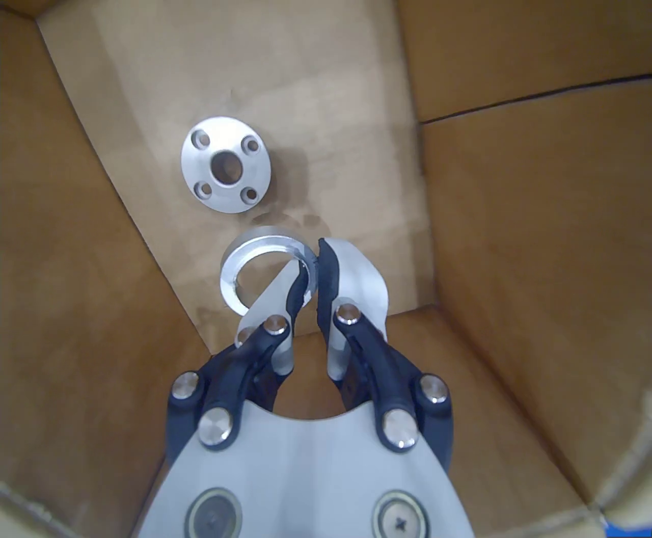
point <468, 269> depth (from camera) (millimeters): 142
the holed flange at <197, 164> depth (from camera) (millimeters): 144
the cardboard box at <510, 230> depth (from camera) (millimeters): 97
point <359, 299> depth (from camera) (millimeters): 96
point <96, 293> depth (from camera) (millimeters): 143
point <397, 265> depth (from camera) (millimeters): 195
